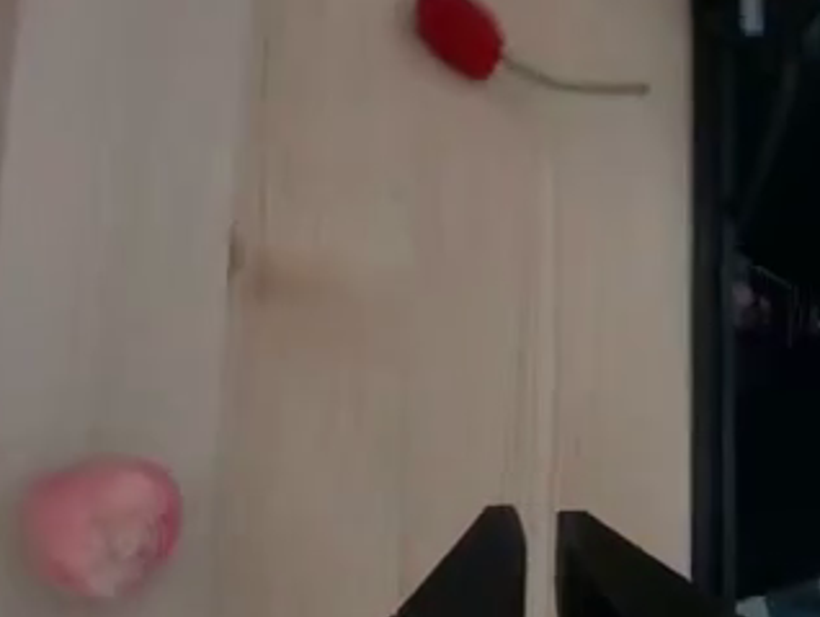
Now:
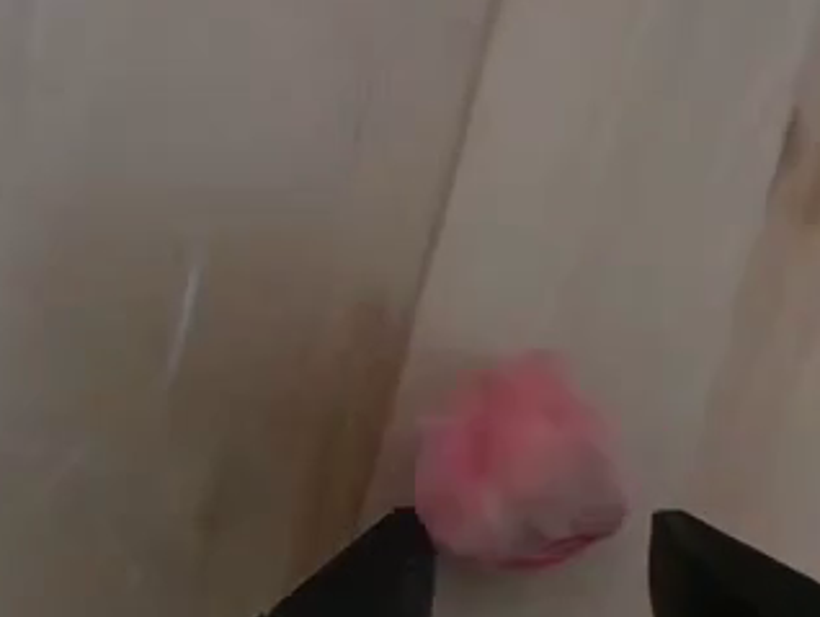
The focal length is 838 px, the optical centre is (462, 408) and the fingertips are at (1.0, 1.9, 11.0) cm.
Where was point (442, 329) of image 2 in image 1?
[1, 426]
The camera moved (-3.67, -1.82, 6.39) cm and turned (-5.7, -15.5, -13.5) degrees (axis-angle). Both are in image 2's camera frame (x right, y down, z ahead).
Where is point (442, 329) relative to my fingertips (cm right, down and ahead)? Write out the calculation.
Match in image 1: (1, 426)
Lens distortion: small
With the camera's turn undone = (1, 426) rotated by (5.7, 15.5, 13.5) degrees = (276, 272)
Shift in x = 276 − 442 = -166 px
Pixels from centre = 276 − 462 = -186 px
Depth = (focal length × move right − pixels from centre × move ahead) / shift = (838 × (-3.67) − (-186) × 6.39) / (-166) = (-3075.46 − (-1188.54)) / (-166) = -1886.92 / (-166) = 11.4 cm
Right of the camera = (x − centre x) × depth / focal length = (442 − 462) × 11.4 / 838 = -0.3 cm
Down from the camera = (y − centre y) × depth / focal length = (329 − 408) × 11.4 / 838 = -1.1 cm
Offset = (right, down, depth) − fingertips = (-0.3, -1.1, 11.4) − (1.0, 1.9, 11.0) = (-1.3, -3.0, 0.4) cm
Would closing now pinch that exact spot? no
